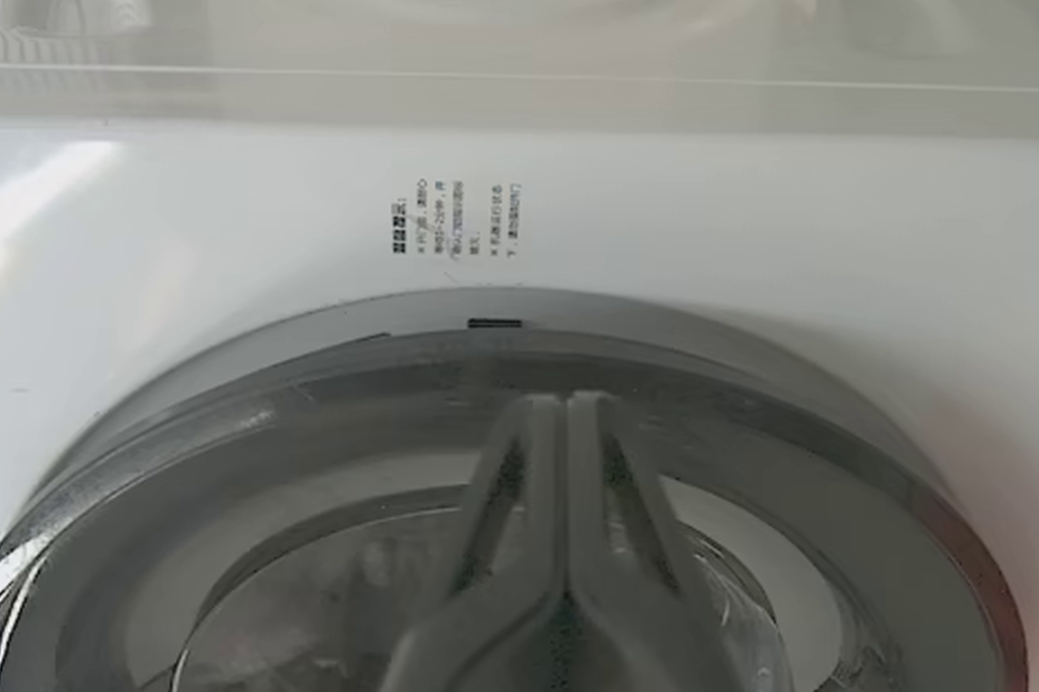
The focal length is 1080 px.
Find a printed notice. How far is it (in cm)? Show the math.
Location: (458, 213)
Edge pixels: (390, 218), (522, 218)
Apparent size = 522 − 390 = 132 px
Actual size ≈ 4.5 cm
Depth = focal length × actual size ÷ apparent size = 1080 × 4.5 ÷ 132 = 36.8 cm
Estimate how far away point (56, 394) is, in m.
0.398
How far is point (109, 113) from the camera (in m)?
0.353
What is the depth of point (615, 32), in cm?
42.9
